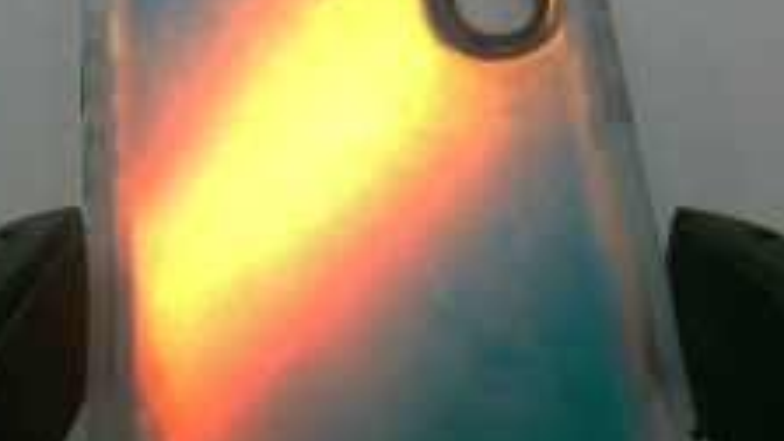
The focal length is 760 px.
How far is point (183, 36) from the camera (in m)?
0.099
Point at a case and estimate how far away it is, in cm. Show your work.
Location: (348, 295)
Edge pixels: (89, 222), (653, 218)
Apparent size = √((653 − 89)² + (222 − 218)²) = 564 px
True size ≈ 6.8 cm
Distance from the camera = focal length × true size / apparent size = 760 × 6.8 / 564 = 9.2 cm
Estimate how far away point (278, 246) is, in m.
0.090
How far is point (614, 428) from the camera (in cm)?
8.3
